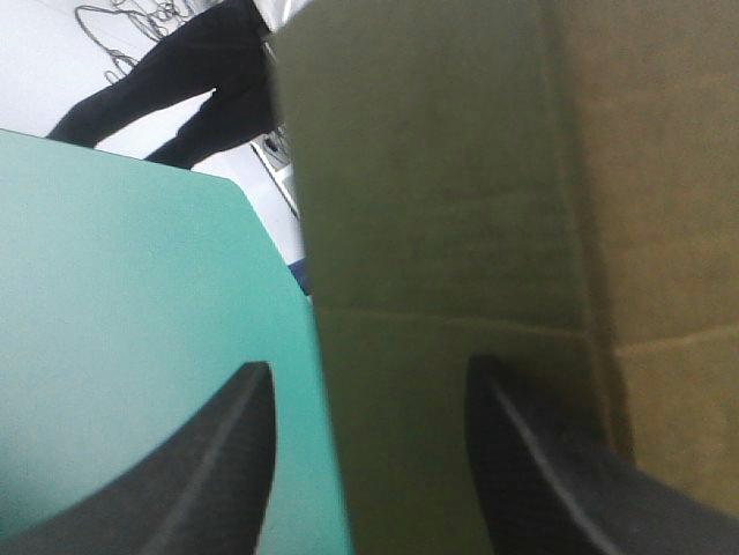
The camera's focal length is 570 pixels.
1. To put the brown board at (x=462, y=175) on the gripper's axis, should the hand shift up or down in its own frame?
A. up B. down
A
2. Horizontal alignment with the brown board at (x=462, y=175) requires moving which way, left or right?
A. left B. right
B
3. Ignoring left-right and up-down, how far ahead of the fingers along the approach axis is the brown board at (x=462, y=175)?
1.7 centimetres
